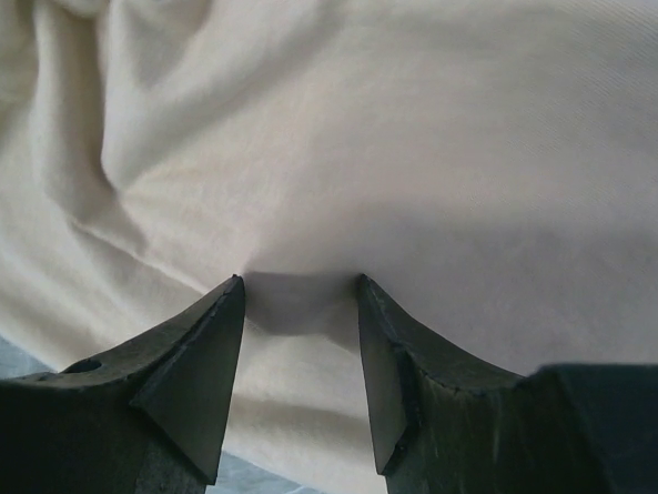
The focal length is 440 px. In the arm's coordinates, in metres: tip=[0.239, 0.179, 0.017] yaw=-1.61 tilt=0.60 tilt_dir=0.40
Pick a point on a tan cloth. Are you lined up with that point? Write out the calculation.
Tan cloth: at (445, 137)
Going straight down, the gripper lands at: (307, 278)
Offset right in the image ≈ 0.044 m
Offset up in the image ≈ 0.050 m
Image right, in the arm's axes = (cos(yaw), sin(yaw)) = (cos(-1.61), sin(-1.61)) = (-0.039, -0.999)
Image up, in the arm's axes = (-sin(yaw), cos(yaw)) = (0.999, -0.039)
Move = offset right * image right + offset up * image up = 0.044 * (-0.039, -0.999) + 0.050 * (0.999, -0.039) = (0.048, -0.046) m
Goal = tip + move = (0.239, 0.179) + (0.048, -0.046) = (0.287, 0.133) m
Length of the move = sqrt(0.048^2 + (-0.046)^2) = 0.066 m
Lined up (within 0.02 m)? 0.066 >= 0.02, so no
